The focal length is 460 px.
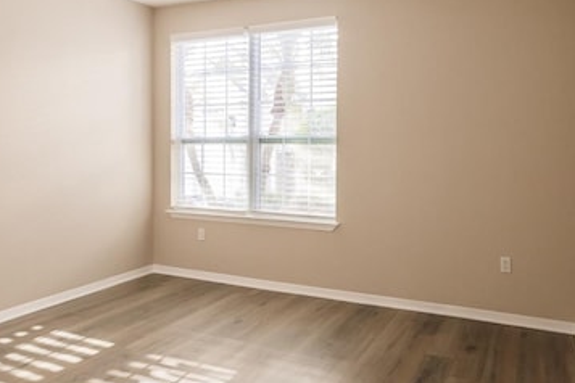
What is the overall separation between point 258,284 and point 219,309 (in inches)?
23.3

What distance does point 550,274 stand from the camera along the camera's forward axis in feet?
9.98

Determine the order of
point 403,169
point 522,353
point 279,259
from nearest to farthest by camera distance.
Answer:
1. point 522,353
2. point 403,169
3. point 279,259

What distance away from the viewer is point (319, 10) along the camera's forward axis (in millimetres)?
3766

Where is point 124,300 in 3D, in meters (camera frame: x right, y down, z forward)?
(-1.33, 0.89, 4.13)

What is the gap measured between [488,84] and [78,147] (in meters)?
3.44

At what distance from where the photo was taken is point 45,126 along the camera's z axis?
154 inches

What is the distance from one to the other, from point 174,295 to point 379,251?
1824 millimetres

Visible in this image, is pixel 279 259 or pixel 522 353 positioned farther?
pixel 279 259

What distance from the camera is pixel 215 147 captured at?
4554 millimetres

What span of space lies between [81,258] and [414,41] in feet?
11.0

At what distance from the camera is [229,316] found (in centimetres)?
364

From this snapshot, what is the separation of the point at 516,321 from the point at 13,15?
4.34 meters

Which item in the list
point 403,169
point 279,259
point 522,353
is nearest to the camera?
point 522,353

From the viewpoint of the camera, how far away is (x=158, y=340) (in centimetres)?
328

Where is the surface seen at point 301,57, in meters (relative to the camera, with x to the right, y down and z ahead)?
(0.14, -1.19, 3.95)

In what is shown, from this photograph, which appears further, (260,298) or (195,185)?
(195,185)

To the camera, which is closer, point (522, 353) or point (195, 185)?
point (522, 353)

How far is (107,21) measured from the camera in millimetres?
4277

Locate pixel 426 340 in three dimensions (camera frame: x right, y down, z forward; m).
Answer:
(0.93, 0.98, 3.01)

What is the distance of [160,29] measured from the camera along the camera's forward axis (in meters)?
4.70

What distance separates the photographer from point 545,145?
297cm

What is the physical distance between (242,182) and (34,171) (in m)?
1.65
